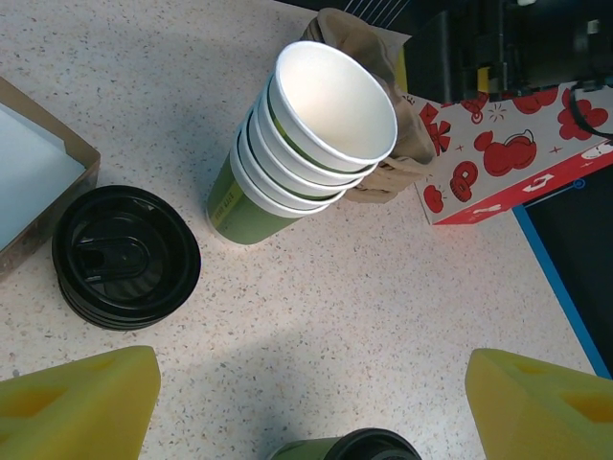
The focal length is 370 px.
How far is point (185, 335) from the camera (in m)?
0.30
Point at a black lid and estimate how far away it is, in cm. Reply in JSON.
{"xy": [126, 254], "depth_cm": 24.9}
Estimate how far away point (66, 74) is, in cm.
32.8
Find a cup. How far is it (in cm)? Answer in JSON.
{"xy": [330, 110], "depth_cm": 26.3}
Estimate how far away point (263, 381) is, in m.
0.31
